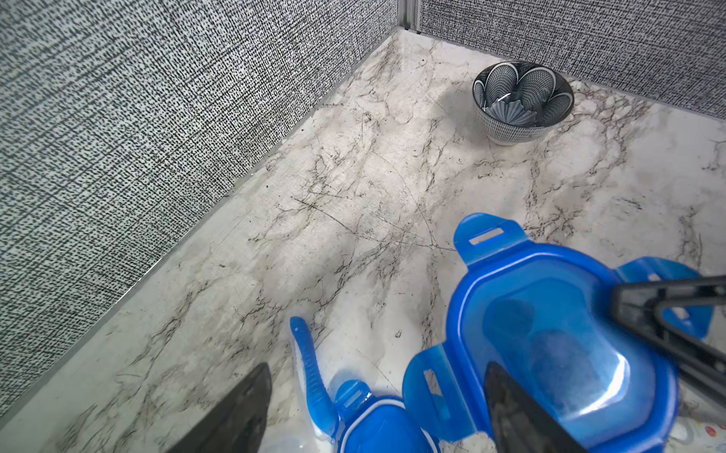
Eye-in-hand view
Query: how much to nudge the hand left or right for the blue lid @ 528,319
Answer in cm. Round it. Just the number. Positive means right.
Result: 8
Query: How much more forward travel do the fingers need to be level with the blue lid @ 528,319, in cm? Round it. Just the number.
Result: 4
